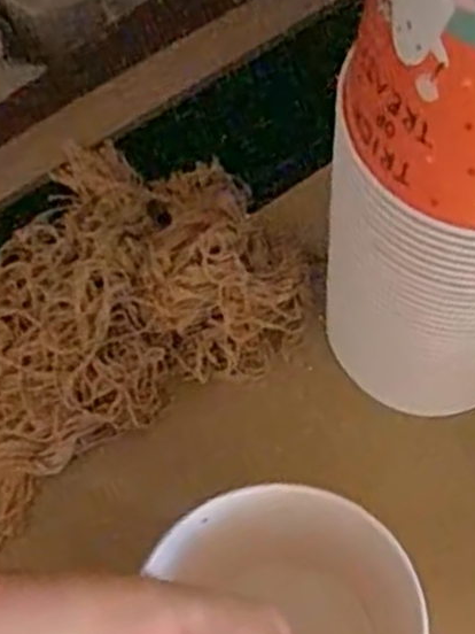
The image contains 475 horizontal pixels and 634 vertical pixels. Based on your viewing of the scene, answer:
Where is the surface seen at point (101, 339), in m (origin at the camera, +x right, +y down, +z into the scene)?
(-0.097, 0.018, 0.646)

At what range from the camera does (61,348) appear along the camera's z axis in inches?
25.77

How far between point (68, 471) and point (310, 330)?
0.21 metres

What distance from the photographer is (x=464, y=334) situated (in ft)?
1.98

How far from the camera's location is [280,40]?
78.1 cm

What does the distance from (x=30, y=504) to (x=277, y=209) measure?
308mm

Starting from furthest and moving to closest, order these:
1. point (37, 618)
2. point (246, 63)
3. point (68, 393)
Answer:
point (246, 63), point (68, 393), point (37, 618)

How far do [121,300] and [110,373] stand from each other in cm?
5.5

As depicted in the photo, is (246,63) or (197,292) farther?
(246,63)

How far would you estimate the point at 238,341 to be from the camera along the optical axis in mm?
665

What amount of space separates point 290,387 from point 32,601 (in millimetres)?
317

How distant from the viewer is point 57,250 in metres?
0.71

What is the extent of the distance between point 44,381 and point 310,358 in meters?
0.20

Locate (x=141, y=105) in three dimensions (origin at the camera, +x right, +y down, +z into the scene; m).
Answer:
(-0.079, -0.177, 0.787)

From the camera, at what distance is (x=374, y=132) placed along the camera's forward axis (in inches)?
17.33

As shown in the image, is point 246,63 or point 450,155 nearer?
point 450,155

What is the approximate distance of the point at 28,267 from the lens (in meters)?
0.71

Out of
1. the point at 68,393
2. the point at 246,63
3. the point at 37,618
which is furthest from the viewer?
the point at 246,63

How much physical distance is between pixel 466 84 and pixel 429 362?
0.28m

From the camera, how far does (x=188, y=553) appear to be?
49.5 cm

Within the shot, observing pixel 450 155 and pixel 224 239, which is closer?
pixel 450 155

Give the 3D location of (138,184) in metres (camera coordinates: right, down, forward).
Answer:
(-0.079, -0.105, 0.747)

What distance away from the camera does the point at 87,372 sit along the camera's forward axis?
64.2 centimetres
